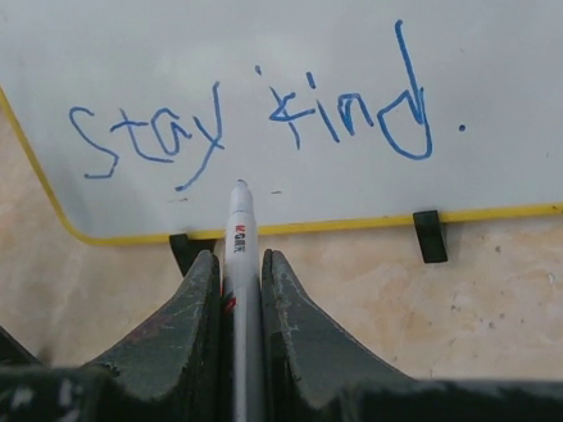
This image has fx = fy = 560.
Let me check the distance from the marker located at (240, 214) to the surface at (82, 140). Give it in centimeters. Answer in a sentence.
Measured in 3D, the distance from the marker located at (240, 214) to the surface at (82, 140) is 21.8 centimeters.

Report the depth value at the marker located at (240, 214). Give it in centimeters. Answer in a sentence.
From where the picture was taken, the marker located at (240, 214) is about 17.4 centimeters away.

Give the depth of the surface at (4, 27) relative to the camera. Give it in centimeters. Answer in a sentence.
In camera coordinates, the surface at (4, 27) has a depth of 32.5 centimeters.

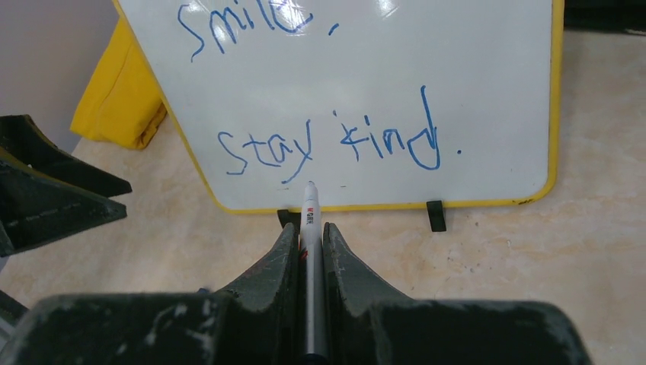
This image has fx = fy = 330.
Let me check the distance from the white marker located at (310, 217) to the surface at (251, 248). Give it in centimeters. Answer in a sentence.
Measured in 3D, the distance from the white marker located at (310, 217) to the surface at (251, 248) is 26.5 centimeters.

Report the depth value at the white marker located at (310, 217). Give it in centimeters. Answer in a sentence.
From where the picture was taken, the white marker located at (310, 217) is about 14.8 centimeters away.

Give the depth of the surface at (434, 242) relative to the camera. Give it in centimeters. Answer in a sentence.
In camera coordinates, the surface at (434, 242) has a depth of 31.2 centimeters.

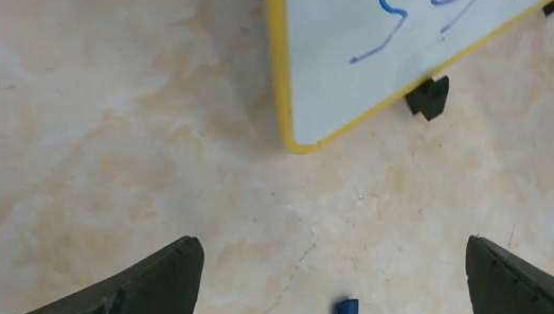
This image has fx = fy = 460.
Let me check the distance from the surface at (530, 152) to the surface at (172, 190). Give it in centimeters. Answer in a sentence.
Measured in 3D, the distance from the surface at (530, 152) to the surface at (172, 190) is 26.2 centimeters.

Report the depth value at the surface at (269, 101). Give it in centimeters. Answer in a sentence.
From where the picture was taken, the surface at (269, 101) is about 26.9 centimeters away.

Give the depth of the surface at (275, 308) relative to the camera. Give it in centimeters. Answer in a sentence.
In camera coordinates, the surface at (275, 308) has a depth of 26.1 centimeters.

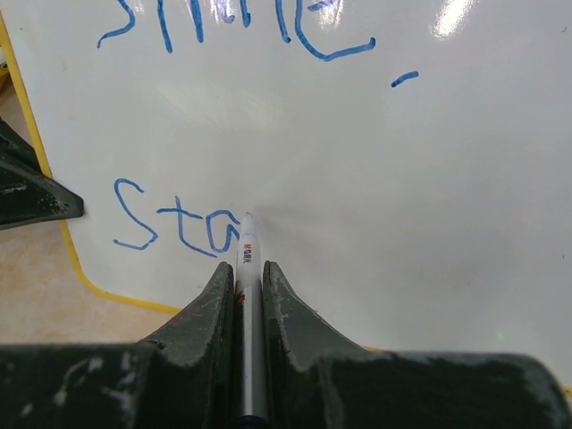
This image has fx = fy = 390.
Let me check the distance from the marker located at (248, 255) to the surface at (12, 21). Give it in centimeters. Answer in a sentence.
Measured in 3D, the distance from the marker located at (248, 255) to the surface at (12, 21) is 17.3 centimeters.

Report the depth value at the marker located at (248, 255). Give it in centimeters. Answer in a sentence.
From where the picture was taken, the marker located at (248, 255) is about 15.7 centimeters away.

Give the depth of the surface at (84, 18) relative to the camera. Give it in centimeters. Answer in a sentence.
In camera coordinates, the surface at (84, 18) has a depth of 18.0 centimeters.

